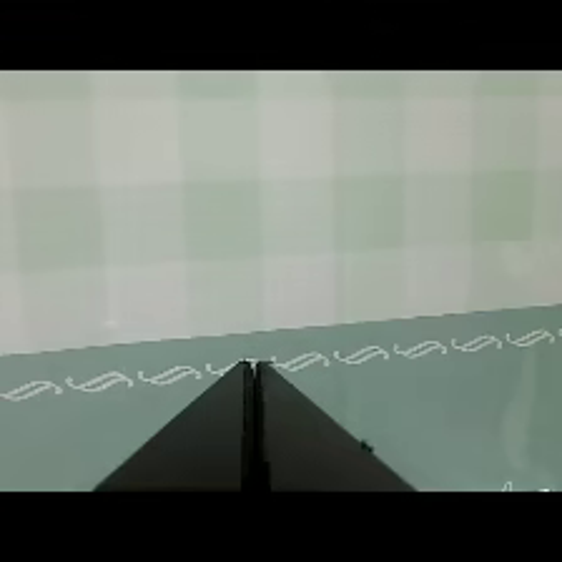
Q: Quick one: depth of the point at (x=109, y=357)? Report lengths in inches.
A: Depth: 11.9 inches.
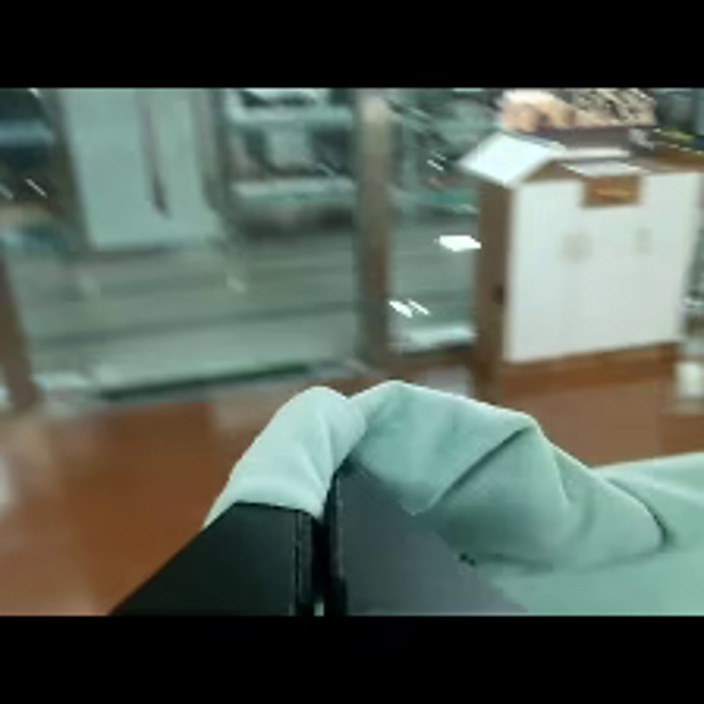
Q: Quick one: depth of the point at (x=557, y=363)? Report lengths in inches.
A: Depth: 107.7 inches.
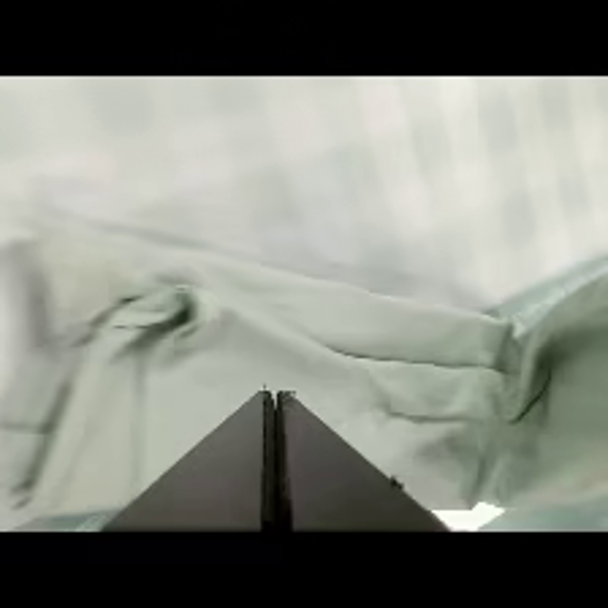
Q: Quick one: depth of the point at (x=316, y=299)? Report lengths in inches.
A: Depth: 18.8 inches.
